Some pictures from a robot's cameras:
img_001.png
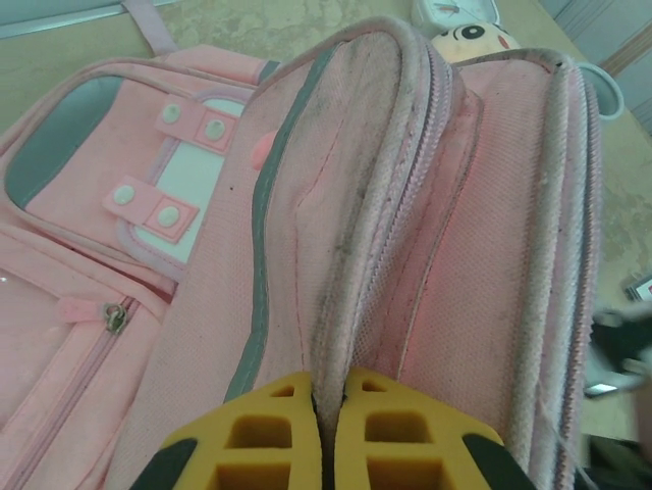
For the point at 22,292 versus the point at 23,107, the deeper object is the point at 23,107.
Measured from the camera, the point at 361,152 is 95 mm away.
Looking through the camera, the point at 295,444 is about 62 mm away.
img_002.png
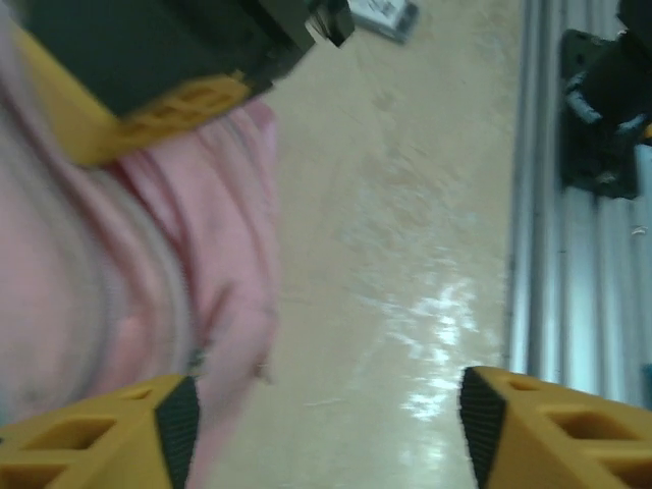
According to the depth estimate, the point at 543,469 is 61 mm from the camera.
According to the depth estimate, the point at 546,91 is 394 mm from the camera.
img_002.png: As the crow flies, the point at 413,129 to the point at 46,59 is 299 mm.
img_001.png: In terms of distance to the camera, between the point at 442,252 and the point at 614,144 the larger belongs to the point at 614,144.
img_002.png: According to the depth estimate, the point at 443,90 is 375 mm from the camera.
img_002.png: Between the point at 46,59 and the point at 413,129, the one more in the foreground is the point at 46,59.
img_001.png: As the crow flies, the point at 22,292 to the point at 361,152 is 254 mm.
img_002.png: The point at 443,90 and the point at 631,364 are 273 mm apart.
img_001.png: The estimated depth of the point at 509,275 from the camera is 89 mm.
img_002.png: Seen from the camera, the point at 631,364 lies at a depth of 291 mm.
